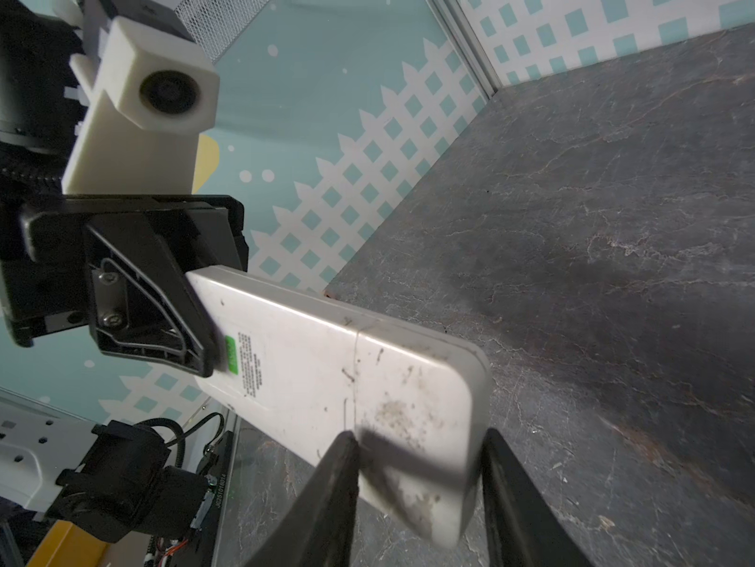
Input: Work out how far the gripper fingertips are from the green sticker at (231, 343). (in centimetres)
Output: 8.3
